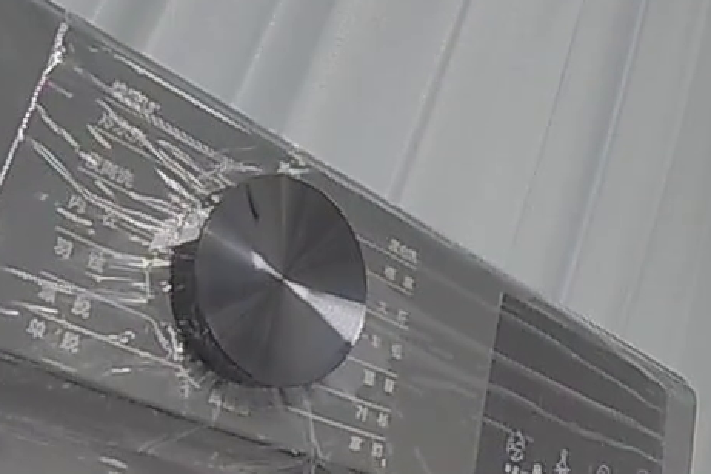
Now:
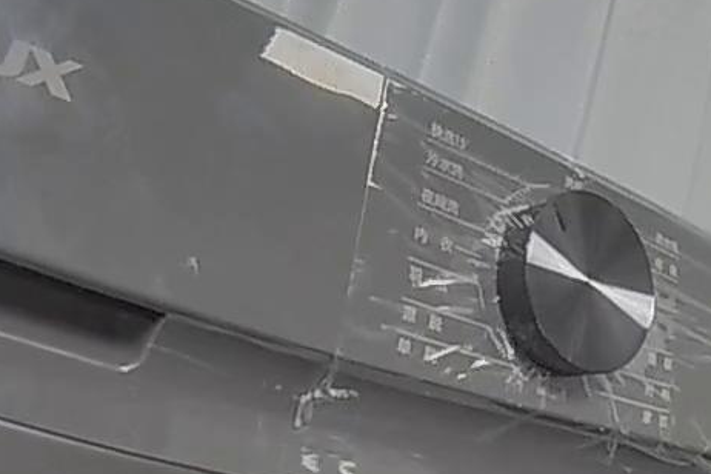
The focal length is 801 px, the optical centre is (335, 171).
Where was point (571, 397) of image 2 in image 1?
[255, 411]
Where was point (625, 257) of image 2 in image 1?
[328, 257]
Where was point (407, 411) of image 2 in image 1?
[43, 406]
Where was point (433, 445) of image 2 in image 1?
[76, 449]
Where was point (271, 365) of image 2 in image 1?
out of view
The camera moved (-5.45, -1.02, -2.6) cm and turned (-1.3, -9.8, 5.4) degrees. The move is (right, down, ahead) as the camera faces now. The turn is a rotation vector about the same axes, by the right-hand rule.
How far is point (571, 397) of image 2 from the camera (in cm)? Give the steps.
Match in image 1: (255, 411)
Lens distortion: too large to triangulate
Depth ≈ 24.7 cm
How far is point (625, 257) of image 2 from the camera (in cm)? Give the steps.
Match in image 1: (328, 257)
Lens distortion: too large to triangulate
Depth ≈ 25.5 cm
